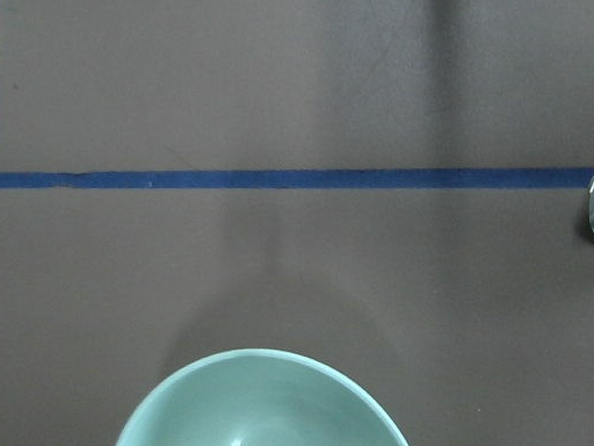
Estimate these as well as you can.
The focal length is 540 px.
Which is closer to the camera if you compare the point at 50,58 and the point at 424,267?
That would be the point at 424,267.
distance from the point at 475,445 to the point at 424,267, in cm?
About 8.7 centimeters.
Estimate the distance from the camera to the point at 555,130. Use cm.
About 25.8 centimeters from the camera.
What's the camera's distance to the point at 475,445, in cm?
Looks like 25.5 centimeters.
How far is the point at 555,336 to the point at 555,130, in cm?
Roughly 9.8 centimeters.
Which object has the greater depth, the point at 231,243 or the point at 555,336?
The farther one is the point at 231,243.
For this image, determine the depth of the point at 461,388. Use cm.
Around 25.8 centimeters.
